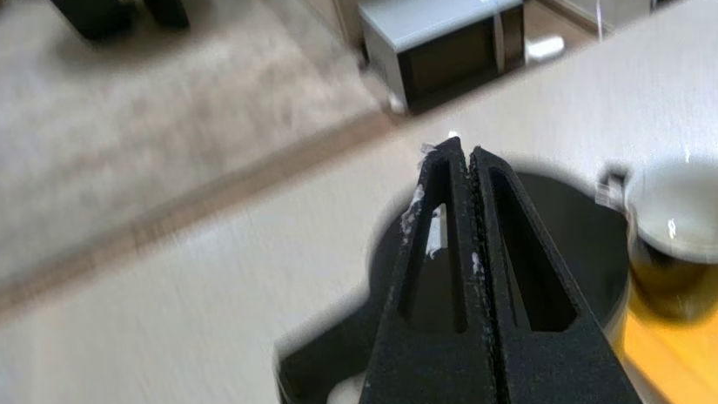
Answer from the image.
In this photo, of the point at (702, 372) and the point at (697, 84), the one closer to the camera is the point at (702, 372).
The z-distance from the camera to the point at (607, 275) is 0.24 meters.
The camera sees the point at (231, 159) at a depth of 2.07 meters.
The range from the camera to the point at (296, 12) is 2.74 meters.
